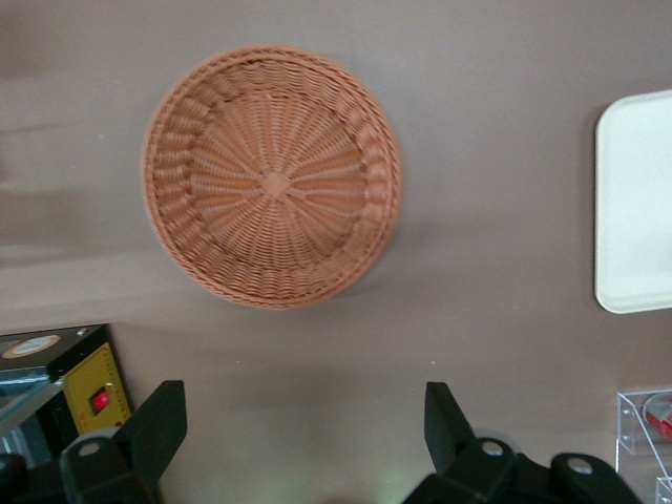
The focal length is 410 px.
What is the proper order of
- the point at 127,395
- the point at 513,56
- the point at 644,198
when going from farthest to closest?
the point at 127,395 > the point at 644,198 > the point at 513,56

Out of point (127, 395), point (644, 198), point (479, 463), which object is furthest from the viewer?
point (127, 395)

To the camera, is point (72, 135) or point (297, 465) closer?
point (72, 135)

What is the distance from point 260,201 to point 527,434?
19.77 inches

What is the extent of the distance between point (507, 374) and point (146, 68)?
0.611 meters

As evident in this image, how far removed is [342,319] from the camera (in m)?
0.555

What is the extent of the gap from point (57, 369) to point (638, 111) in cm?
73.4

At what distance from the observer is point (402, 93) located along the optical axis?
0.476 m

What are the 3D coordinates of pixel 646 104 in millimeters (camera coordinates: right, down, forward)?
(352, -175, 465)

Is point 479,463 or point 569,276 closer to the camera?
point 479,463

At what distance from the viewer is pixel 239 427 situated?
609 millimetres

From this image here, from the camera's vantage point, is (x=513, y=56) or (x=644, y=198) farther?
(x=644, y=198)

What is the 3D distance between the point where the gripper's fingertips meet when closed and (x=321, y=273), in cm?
34.5

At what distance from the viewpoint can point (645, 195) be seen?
1.612ft

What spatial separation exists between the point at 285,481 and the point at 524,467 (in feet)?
2.032

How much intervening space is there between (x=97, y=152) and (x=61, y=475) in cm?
51.1

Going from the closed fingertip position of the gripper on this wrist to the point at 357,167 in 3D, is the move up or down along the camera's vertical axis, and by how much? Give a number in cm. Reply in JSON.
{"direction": "up", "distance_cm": 16.0}

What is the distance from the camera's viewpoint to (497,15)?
1.476 feet

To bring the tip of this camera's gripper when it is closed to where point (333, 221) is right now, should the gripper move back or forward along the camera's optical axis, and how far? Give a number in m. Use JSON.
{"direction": "forward", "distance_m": 0.343}

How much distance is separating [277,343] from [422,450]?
271mm

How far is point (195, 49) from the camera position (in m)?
0.473

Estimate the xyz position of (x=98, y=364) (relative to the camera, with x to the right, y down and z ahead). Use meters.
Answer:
(-0.318, 0.142, 0.535)

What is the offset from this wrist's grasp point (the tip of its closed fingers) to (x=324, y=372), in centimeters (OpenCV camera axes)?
(-0.8, 11.0, 41.4)

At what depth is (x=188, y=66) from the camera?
47.9 centimetres

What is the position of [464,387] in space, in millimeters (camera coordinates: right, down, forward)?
(178, 185, 574)

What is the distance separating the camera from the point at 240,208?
509 millimetres

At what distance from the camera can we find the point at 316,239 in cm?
51.4
